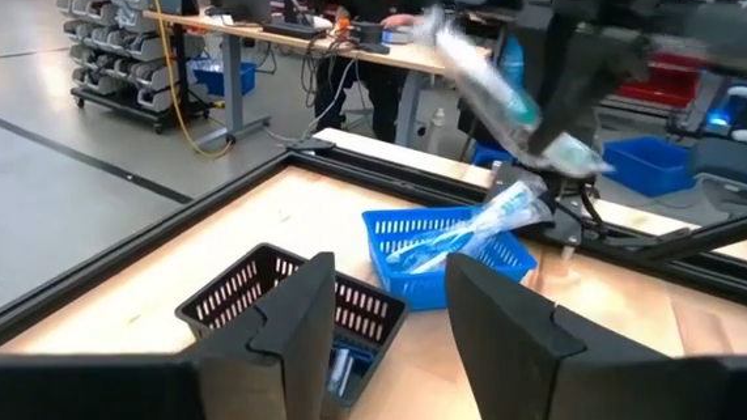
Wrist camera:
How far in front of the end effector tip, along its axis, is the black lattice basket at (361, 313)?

22.1 cm

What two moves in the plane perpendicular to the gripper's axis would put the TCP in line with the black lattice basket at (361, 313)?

left: 0.4 cm, down: 16.5 cm

